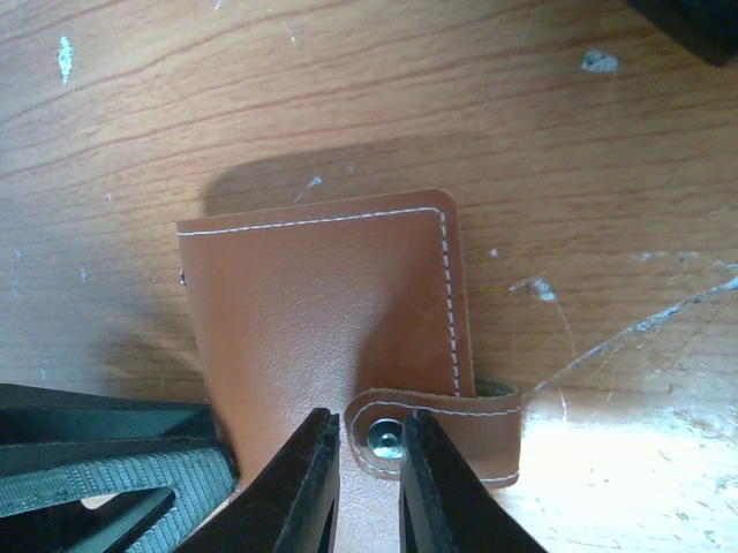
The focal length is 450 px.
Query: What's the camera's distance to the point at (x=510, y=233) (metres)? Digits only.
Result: 0.100
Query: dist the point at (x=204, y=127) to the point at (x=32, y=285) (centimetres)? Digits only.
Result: 10.5
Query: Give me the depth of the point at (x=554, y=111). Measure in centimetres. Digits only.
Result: 9.1
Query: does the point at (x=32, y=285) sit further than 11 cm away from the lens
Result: yes
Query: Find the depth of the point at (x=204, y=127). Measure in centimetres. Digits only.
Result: 12.5
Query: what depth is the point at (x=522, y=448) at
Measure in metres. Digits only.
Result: 0.109
